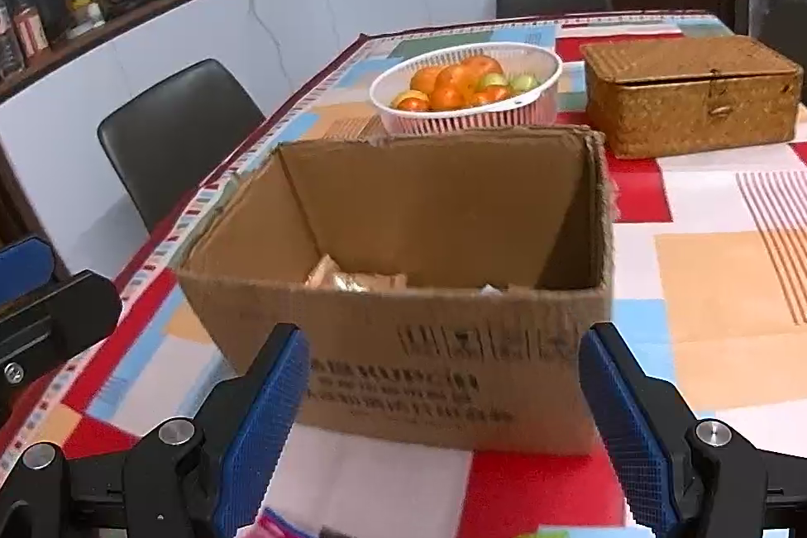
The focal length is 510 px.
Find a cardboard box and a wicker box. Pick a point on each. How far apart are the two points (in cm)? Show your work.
Cardboard box: pixel (438, 360), depth ≈ 23.4 cm
Wicker box: pixel (659, 96), depth ≈ 50.6 cm
Gap in the image plane ≈ 29.6 cm
Depth gap = 50.6 - 23.4 = 27.2 cm
Distance = sqrt(gap in the image plane^2 + depth gap^2) = sqrt(29.6^2 + 27.2^2) = 40.2 cm
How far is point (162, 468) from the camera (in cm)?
6.5
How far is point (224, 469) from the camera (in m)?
0.070
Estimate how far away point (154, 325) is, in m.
0.443
